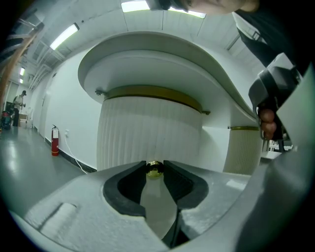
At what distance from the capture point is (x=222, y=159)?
2.069 ft

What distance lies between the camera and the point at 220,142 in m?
0.643

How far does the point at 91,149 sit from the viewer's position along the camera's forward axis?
65.3 cm

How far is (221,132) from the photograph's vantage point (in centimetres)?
65.0

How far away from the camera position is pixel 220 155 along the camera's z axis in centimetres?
63.4

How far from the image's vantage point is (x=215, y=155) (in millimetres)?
633

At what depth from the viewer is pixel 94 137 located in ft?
2.172

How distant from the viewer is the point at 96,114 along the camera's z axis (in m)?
0.684
